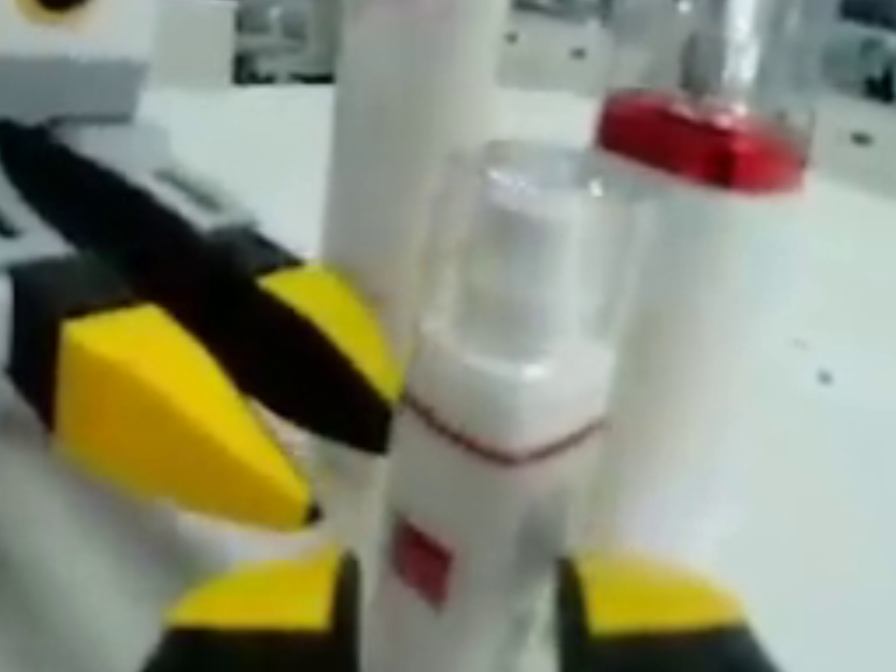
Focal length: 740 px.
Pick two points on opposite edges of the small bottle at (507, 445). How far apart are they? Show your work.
Real size ≈ 3.1 cm
Endpoints: (396, 418), (586, 465)
Size in pixels = √((586 - 396)² + (465 - 418)²) = 196 px
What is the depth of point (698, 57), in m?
0.13
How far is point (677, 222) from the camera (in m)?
0.13
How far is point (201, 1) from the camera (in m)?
2.07
